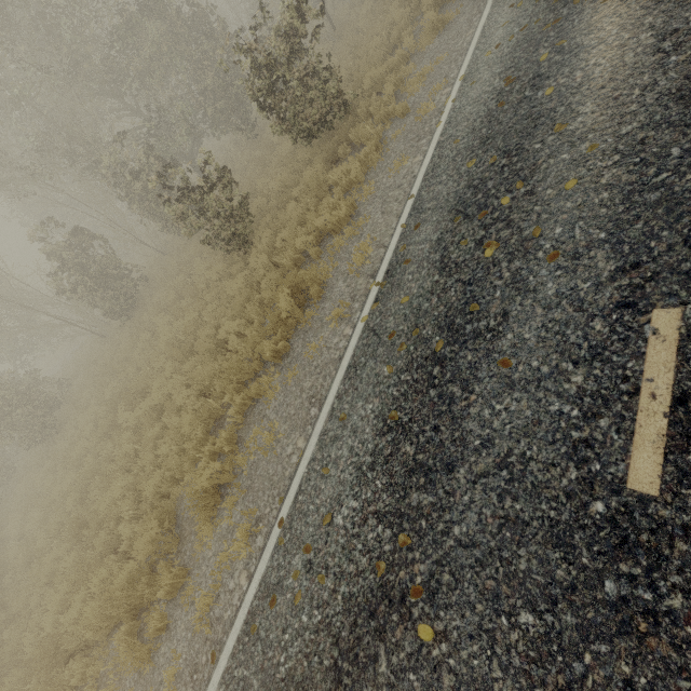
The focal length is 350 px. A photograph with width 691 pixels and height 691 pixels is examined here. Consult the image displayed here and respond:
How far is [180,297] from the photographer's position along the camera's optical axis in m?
14.6

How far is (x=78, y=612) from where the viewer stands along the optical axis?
7.18 metres

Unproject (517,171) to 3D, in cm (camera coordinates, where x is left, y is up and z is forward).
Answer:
(-235, 238, 472)

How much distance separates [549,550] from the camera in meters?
2.64

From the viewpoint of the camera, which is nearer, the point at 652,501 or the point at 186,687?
the point at 652,501

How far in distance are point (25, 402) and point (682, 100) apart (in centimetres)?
2282

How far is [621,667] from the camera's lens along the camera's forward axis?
2.14 meters

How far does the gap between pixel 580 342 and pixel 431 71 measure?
8.61m

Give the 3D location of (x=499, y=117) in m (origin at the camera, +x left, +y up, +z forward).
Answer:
(-2.48, 3.68, 5.57)

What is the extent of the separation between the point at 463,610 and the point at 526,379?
6.76 ft

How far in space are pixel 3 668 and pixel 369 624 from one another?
35.0ft

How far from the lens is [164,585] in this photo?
5590 millimetres

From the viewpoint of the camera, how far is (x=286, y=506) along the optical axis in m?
4.79

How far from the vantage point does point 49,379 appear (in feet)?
65.6

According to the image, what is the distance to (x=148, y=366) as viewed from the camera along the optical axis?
12.0 metres

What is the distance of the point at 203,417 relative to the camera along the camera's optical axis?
7.30 metres

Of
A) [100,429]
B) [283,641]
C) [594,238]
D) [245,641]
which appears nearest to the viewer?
[594,238]

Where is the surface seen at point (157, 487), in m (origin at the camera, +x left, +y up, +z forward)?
(4.10, -3.09, 7.51)

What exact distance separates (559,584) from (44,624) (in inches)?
416

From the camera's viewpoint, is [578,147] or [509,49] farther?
[509,49]

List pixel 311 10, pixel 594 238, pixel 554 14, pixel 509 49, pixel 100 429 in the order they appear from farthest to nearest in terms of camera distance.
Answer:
pixel 100 429, pixel 311 10, pixel 509 49, pixel 554 14, pixel 594 238

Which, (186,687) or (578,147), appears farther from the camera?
(186,687)
